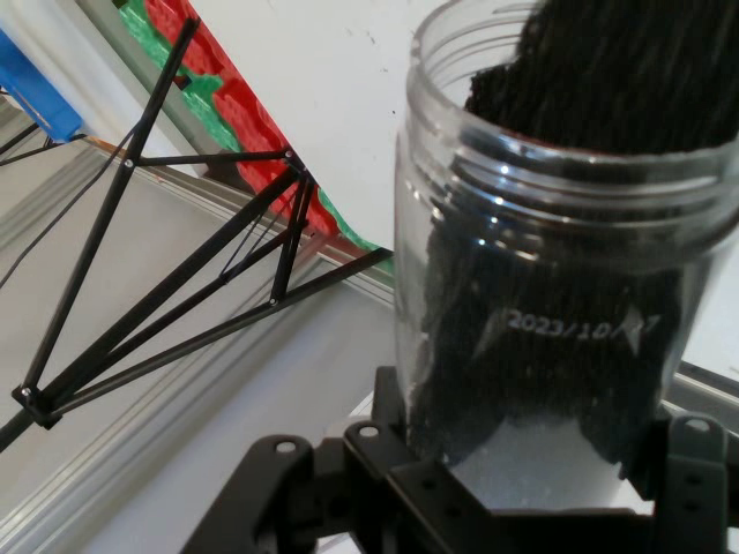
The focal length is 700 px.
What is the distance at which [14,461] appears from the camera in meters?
1.104

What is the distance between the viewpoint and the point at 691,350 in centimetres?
45.3

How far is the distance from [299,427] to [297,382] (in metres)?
0.088

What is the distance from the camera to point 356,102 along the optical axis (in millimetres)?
550

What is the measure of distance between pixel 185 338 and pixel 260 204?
38.9cm

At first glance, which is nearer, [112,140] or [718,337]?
[718,337]

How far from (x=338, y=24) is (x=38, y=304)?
1430 millimetres

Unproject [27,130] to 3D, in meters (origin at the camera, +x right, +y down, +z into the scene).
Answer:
(-1.135, -0.483, 2.334)

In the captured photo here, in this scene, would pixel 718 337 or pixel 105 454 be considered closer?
pixel 718 337

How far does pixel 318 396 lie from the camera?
37.45 inches

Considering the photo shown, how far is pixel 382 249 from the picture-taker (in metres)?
0.805

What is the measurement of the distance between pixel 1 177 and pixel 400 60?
2.245 meters

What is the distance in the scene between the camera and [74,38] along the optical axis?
3.872 feet

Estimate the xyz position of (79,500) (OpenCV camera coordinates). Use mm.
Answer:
(-407, 314, 988)

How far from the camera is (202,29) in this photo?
904mm

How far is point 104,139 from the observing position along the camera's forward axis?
1828 mm

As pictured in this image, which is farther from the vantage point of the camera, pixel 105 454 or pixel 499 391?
pixel 105 454

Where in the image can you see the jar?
(544,287)
